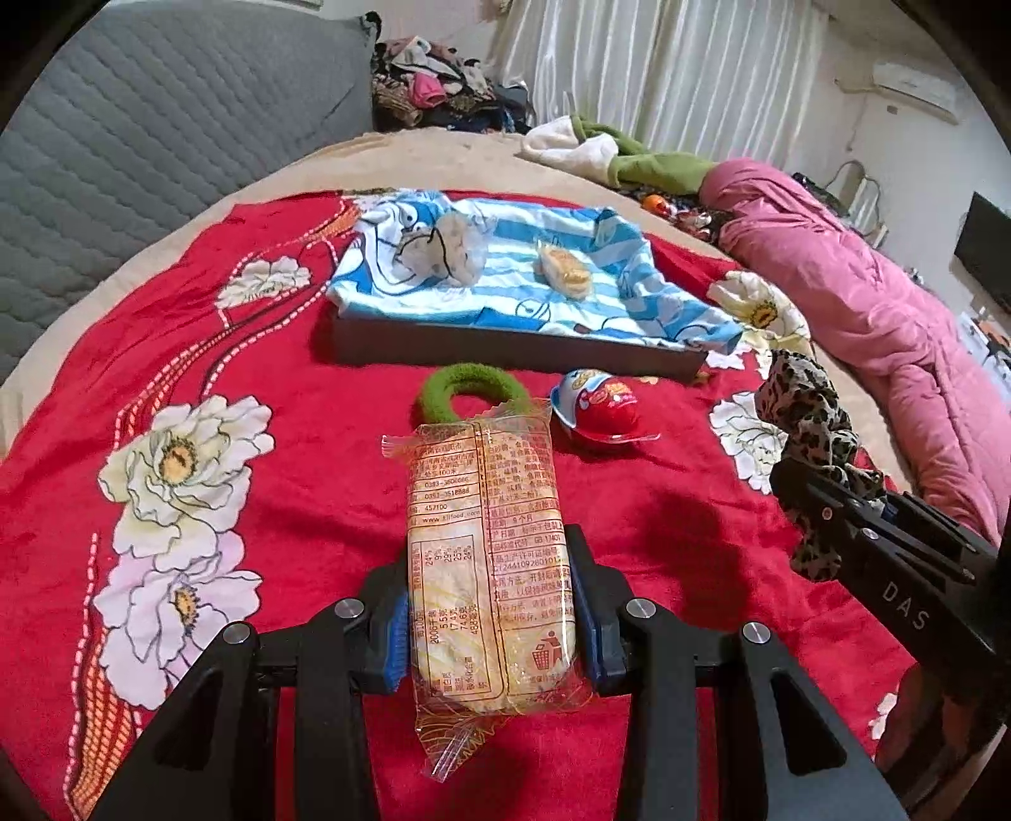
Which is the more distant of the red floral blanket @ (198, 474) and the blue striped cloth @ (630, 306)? The blue striped cloth, I'd say.
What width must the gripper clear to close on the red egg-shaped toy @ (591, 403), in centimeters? I'd put it at 5 cm.
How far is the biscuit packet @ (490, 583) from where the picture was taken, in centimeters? Around 8 cm.
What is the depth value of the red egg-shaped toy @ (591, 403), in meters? Looks like 0.22 m.
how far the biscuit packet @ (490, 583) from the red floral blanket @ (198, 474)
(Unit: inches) Close to 8 in.
